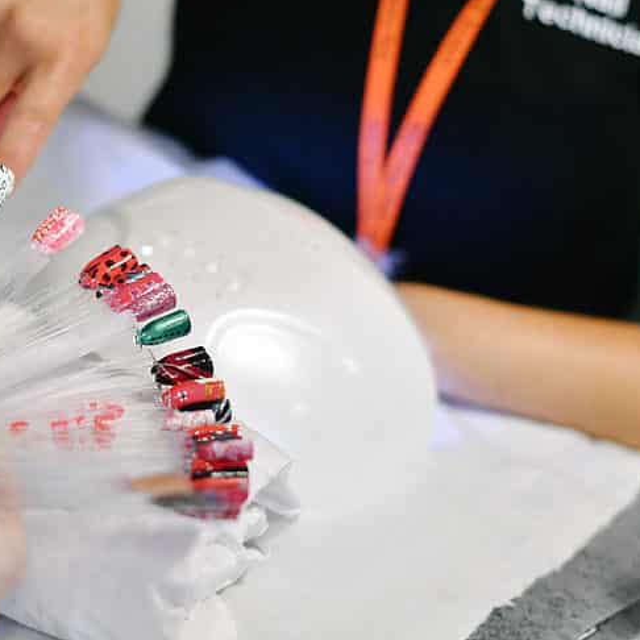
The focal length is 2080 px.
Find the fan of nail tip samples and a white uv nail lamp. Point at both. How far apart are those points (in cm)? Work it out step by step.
Fan of nail tip samples: at (19, 341), depth ≈ 81.2 cm
White uv nail lamp: at (289, 331), depth ≈ 89.3 cm
Difference in the image plane ≈ 11.2 cm
Depth difference = 89.3 − 81.2 = 8.1 cm
Straight-line distance = √(difference in the image plane² + depth difference²) = √(11.2² + 8.1²) = 13.8 cm
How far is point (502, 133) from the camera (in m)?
1.073
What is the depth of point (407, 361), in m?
0.920
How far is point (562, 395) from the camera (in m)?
0.998
